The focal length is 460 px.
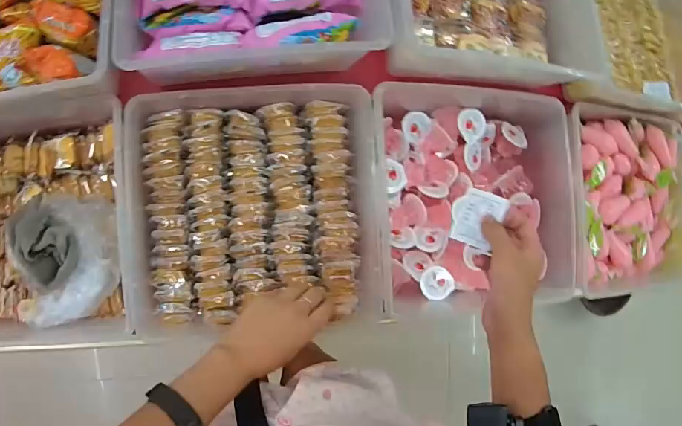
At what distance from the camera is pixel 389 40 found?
479 mm

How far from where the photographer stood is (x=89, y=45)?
46.3 centimetres

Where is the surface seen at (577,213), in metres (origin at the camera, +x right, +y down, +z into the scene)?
(0.343, -0.008, 0.603)

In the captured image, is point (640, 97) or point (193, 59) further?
point (640, 97)

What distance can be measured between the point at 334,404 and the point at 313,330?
8.6 centimetres

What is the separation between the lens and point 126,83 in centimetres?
52.4

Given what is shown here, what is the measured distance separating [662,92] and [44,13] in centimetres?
91.8

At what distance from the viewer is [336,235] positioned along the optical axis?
571mm

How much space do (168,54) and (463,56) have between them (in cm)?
37.3

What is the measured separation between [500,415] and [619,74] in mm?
596

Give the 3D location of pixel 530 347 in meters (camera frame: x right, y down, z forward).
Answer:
(0.175, 0.118, 0.380)

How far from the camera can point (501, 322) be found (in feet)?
1.292

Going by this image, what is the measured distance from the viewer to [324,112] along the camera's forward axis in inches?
22.31

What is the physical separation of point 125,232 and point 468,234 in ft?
1.236

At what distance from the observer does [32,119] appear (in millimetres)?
519

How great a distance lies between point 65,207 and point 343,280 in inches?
14.42

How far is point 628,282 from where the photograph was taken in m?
0.691

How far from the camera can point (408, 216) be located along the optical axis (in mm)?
639

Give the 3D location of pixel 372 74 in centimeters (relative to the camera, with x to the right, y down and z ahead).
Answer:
(4.4, -19.2, 61.0)
